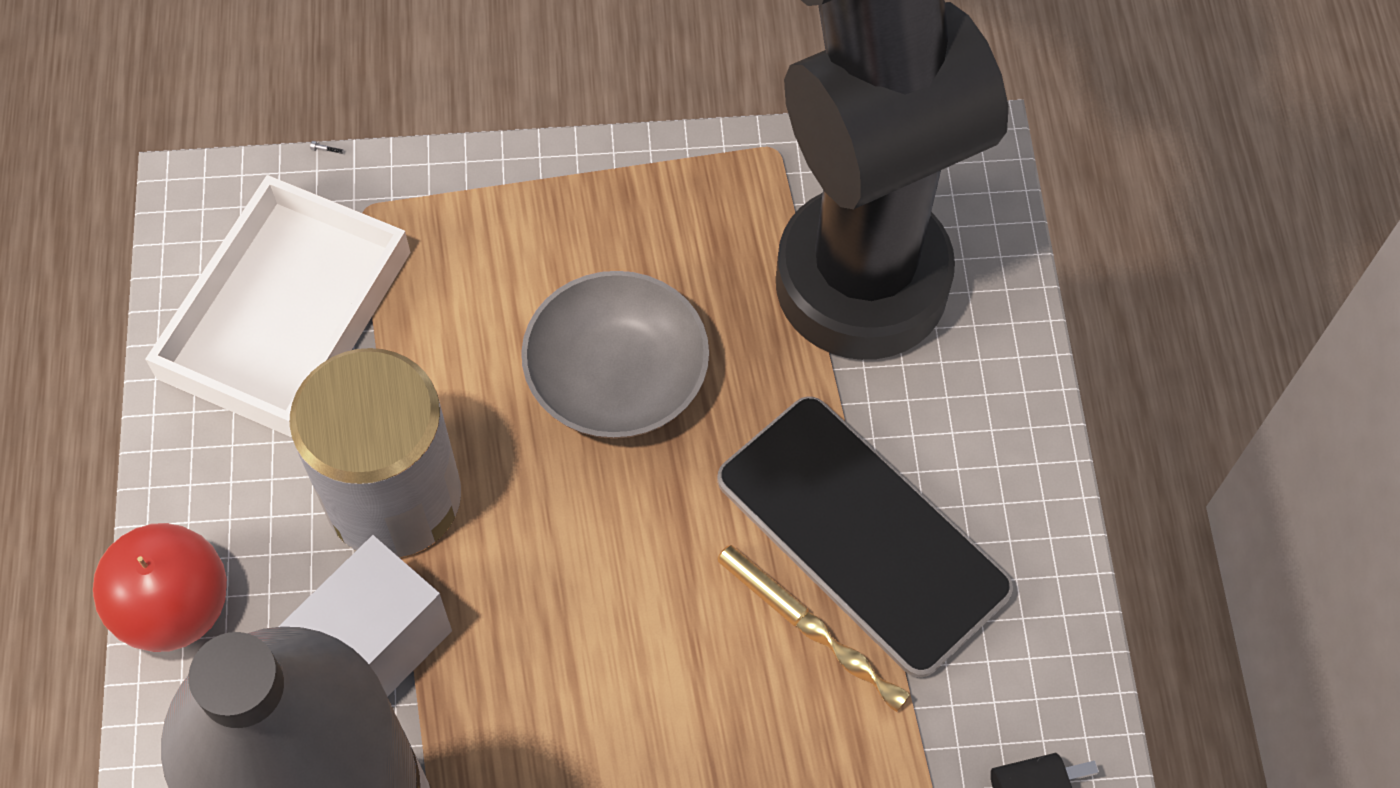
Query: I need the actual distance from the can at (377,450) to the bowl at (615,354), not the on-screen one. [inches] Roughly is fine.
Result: 7
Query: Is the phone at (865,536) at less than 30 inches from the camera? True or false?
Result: false
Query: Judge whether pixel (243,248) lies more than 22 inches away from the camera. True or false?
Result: true
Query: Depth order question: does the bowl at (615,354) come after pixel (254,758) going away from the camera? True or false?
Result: true
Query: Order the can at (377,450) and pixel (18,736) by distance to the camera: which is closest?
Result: can at (377,450)
